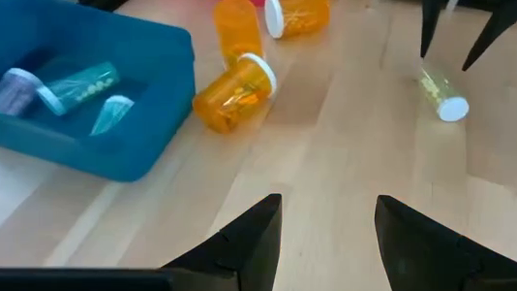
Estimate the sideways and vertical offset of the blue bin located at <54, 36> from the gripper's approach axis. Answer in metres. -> Left: 0.253 metres, up: 0.062 metres.
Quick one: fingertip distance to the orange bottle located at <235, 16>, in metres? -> 0.236 metres.
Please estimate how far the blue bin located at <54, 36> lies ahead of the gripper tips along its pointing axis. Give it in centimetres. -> 22.8 centimetres.
